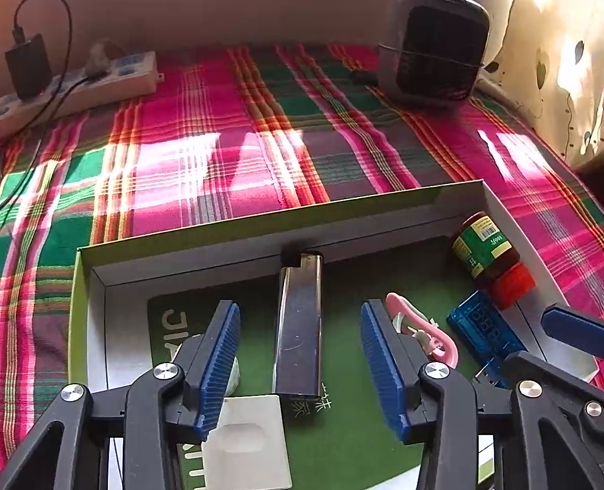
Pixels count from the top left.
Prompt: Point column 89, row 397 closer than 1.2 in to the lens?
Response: No

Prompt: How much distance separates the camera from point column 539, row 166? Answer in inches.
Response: 11.3 in

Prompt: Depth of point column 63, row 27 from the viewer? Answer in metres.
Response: 0.277 m

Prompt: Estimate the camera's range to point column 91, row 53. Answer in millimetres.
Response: 265 mm

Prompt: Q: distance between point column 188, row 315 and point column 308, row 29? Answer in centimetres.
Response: 42.6 cm

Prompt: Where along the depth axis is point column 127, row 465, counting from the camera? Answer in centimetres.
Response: 4.6 cm

